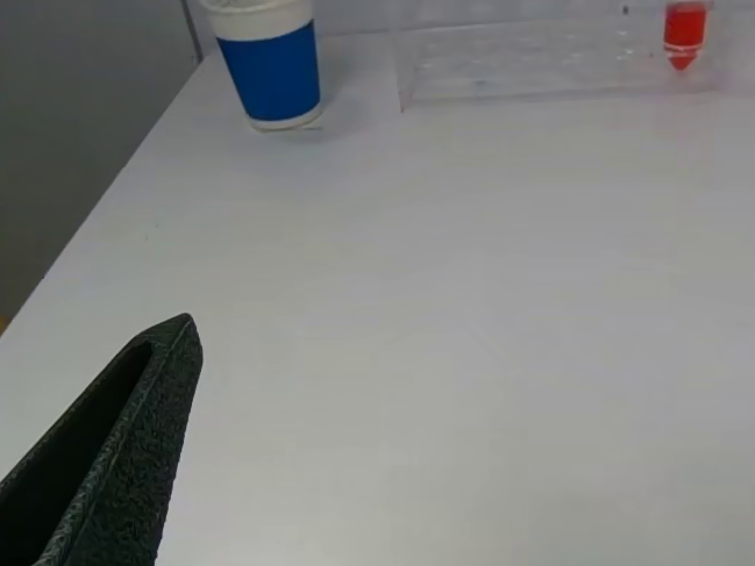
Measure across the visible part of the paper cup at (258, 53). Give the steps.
Real size ≈ 6.4 cm
Edges: (225, 59), (314, 43)
Size in pixels = √((314 - 225)² + (59 - 43)²) = 90 px
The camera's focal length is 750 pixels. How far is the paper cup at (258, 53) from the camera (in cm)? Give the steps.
Distance from the camera = focal length × real size / size in pixels = 750 × 6.4 / 90 = 53.3 cm
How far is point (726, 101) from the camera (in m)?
0.53
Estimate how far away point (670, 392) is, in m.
0.33
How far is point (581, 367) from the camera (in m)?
0.35
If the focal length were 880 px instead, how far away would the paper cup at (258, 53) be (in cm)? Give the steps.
Distance from the camera = focal length × real size / size in pixels = 880 × 6.4 / 90 = 62.6 cm
